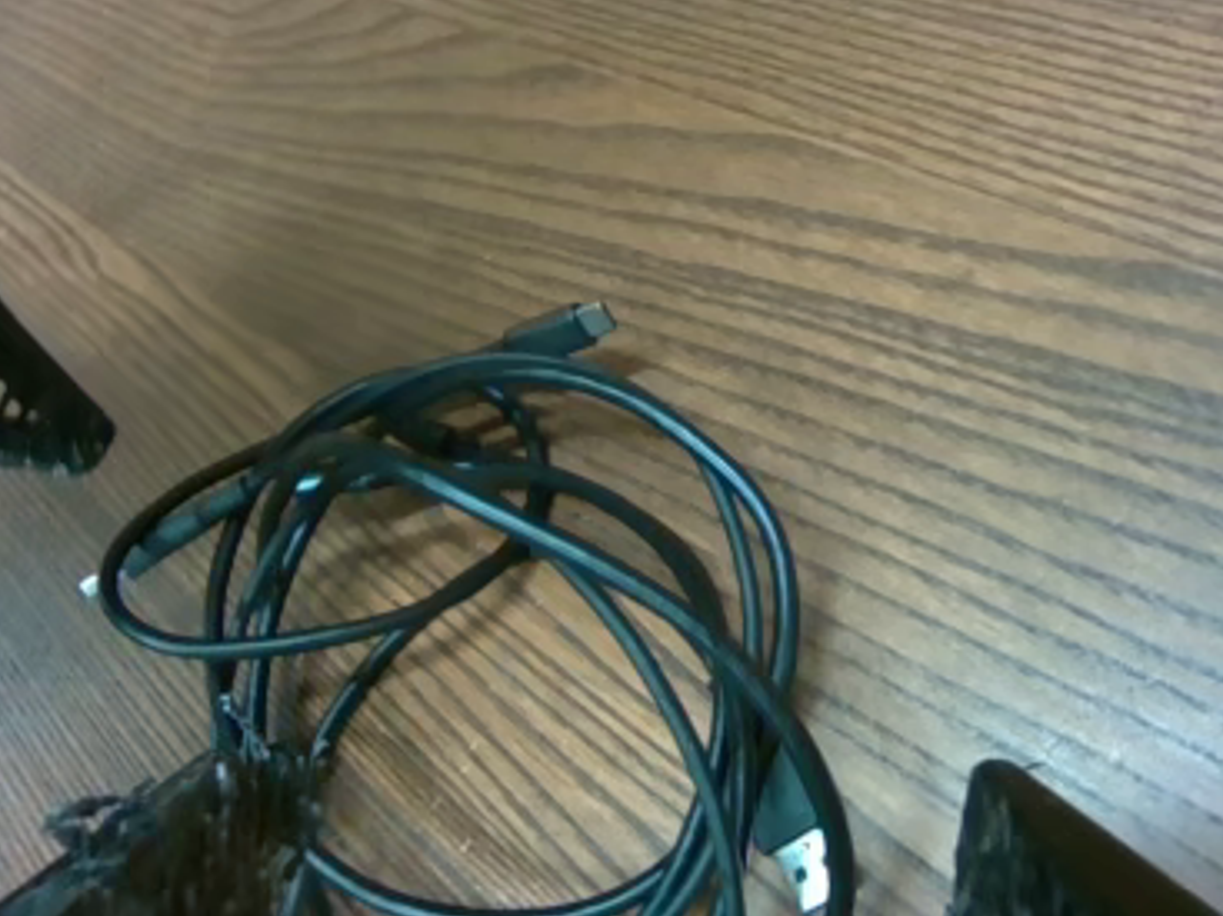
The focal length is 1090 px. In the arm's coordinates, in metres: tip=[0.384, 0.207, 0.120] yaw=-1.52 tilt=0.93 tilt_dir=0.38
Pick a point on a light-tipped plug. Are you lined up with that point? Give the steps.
Light-tipped plug: pixel (798, 864)
Spot straight below the gripper: (902, 871)
Gap right in the image ≈ -0.020 m
Gap up in the image ≈ 0.001 m
Image right, in the arm's axes = (cos(yaw), sin(yaw)) = (cos(-1.52), sin(-1.52)) = (0.051, -0.999)
Image up, in the arm's axes = (-sin(yaw), cos(yaw)) = (0.999, 0.051)
Move = gap right × image right + gap up × image up = -0.020 × (0.051, -0.999) + 0.001 × (0.999, 0.051) = (0.000, 0.020) m
New position = tip + move = (0.384, 0.207) + (0.000, 0.020) = (0.384, 0.227) m
Distance to move = √(0.000² + 0.020²) = 0.02000 m
Lined up (within 0.02 m)? 0.02000 ≥ 0.02, so no
